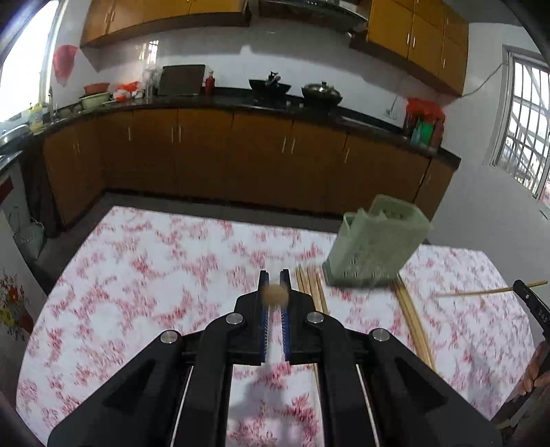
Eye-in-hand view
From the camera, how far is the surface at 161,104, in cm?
111.3 cm
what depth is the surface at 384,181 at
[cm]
148.1 cm
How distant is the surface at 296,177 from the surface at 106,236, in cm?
130.5 cm
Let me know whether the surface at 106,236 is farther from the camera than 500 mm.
no
